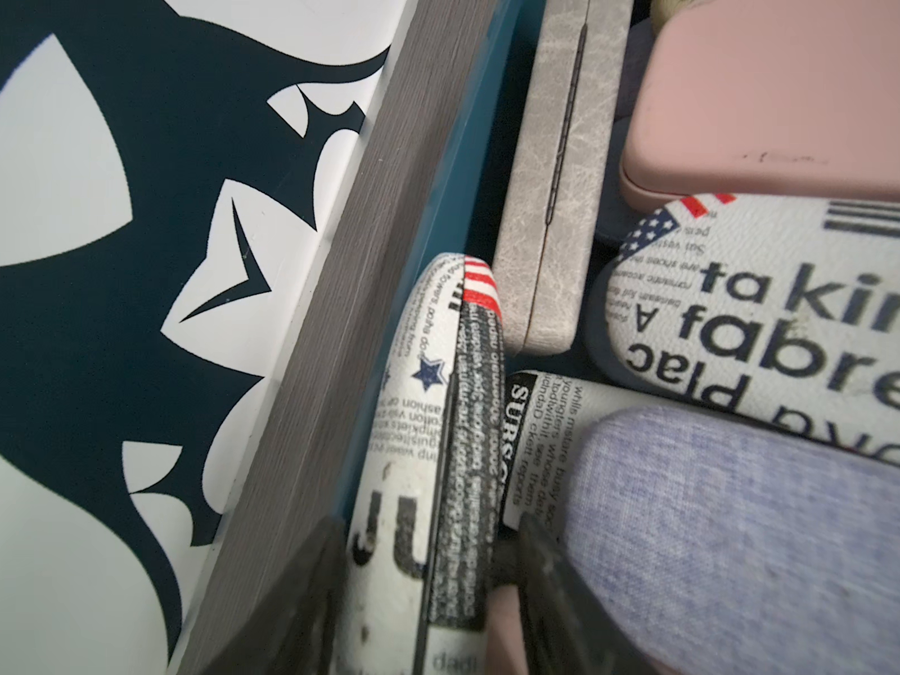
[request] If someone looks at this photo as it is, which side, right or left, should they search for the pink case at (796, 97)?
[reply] Right.
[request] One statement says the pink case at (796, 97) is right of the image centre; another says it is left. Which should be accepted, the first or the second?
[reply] The first.
